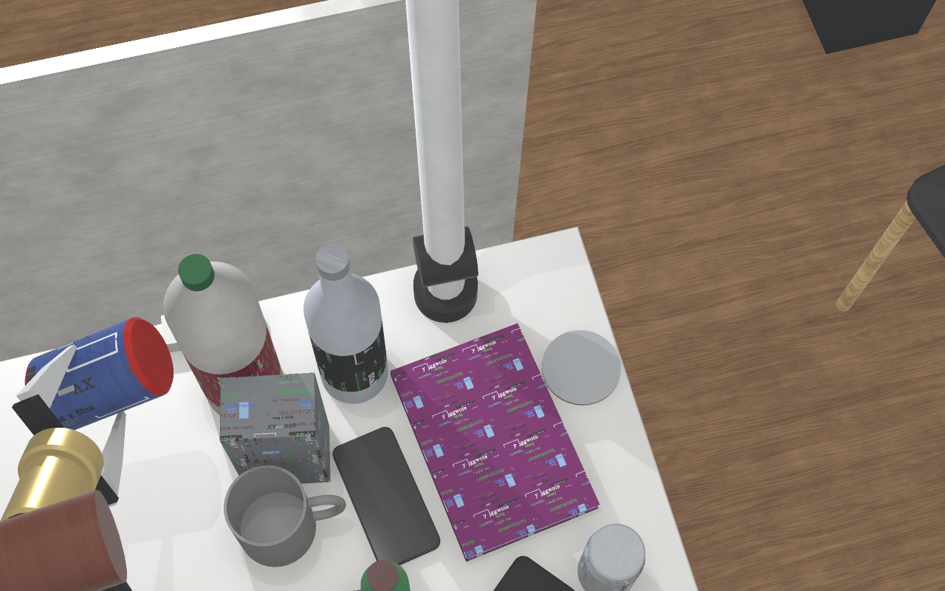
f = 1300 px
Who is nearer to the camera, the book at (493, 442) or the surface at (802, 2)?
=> the book at (493, 442)
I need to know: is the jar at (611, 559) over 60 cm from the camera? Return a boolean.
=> true
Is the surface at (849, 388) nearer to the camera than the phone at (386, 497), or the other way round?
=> the phone at (386, 497)
